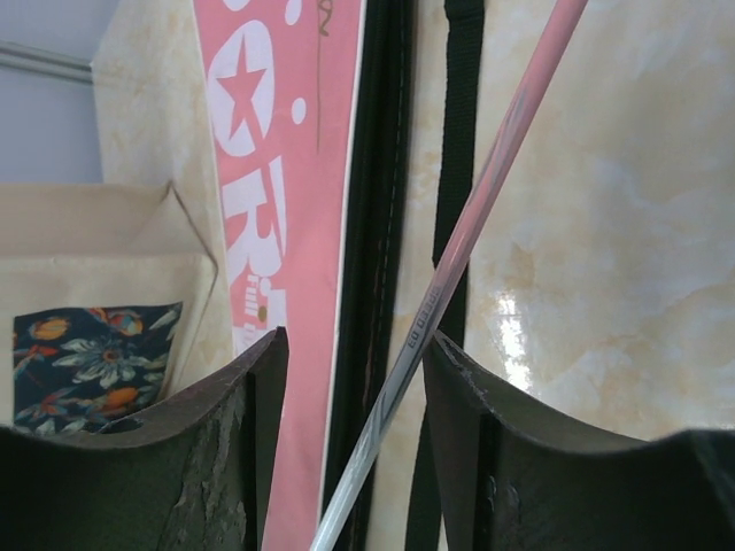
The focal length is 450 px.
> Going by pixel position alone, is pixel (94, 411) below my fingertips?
yes
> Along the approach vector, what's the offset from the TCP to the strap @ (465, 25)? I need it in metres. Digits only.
0.143
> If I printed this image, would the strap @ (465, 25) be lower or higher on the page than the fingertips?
higher
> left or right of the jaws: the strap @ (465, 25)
right
